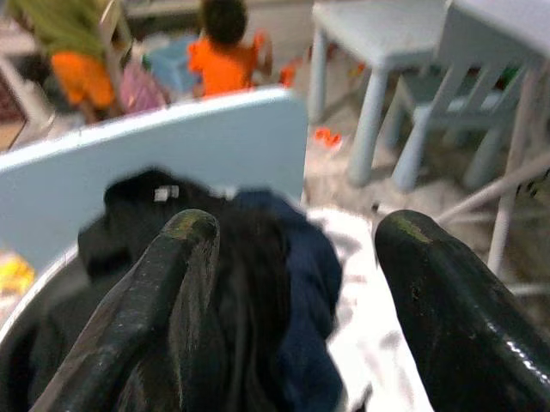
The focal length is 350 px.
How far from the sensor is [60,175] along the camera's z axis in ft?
1.20

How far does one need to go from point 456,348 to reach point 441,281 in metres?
0.01

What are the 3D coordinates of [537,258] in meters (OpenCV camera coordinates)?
(0.763, 0.157, 1.017)

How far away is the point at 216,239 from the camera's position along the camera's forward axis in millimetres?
107

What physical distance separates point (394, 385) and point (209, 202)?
8.39 inches

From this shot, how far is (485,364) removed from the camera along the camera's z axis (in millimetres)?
58

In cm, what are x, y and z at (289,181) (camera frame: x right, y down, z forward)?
(1.6, -3.4, 49.7)

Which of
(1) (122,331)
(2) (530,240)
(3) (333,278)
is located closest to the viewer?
(1) (122,331)

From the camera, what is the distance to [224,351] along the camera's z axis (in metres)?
0.22

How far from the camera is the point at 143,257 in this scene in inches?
2.80

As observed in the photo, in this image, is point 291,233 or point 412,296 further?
point 291,233

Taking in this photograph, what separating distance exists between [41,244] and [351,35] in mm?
960

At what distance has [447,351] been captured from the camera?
68 millimetres

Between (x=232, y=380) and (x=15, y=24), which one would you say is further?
(x=15, y=24)

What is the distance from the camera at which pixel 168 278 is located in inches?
2.56

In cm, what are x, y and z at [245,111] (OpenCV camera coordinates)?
(-3.8, -11.1, 41.1)

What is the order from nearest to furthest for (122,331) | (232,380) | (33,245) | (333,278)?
1. (122,331)
2. (232,380)
3. (333,278)
4. (33,245)

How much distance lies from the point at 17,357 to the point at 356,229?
0.894ft

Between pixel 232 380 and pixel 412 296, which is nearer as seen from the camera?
pixel 412 296

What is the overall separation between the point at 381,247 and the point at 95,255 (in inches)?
11.59

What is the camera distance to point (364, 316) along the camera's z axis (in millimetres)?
244

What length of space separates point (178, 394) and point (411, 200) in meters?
1.19

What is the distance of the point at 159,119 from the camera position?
1.259 feet
